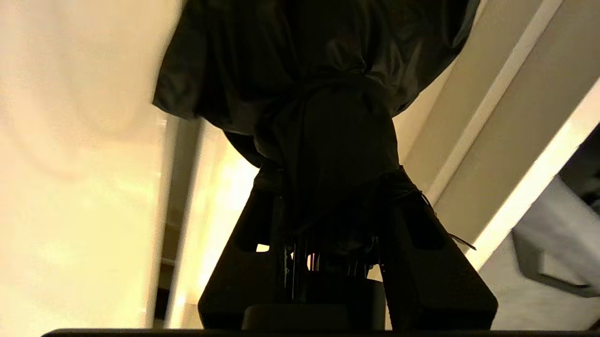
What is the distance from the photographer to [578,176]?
1.210 ft

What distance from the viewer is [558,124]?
0.565 ft

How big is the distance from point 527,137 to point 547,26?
2.95 inches

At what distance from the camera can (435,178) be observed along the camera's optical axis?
250mm

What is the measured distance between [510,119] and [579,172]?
25.6 centimetres

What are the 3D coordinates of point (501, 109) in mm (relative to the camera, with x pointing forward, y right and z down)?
(213, 140, -44)

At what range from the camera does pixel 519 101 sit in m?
0.201

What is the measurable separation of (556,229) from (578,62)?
0.344 meters

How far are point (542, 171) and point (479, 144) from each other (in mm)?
49

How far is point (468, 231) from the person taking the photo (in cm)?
21.6

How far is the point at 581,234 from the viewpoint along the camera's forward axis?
0.413 metres

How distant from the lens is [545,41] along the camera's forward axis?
0.635 feet

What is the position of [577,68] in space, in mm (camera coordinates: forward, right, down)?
(171, 156, -59)

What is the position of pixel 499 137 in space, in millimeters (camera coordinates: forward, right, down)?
(209, 136, -24)

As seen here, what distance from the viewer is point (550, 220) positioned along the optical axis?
0.410m

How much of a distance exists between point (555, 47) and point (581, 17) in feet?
0.058

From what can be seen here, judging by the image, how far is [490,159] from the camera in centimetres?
21.1

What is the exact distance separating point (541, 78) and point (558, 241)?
360 millimetres
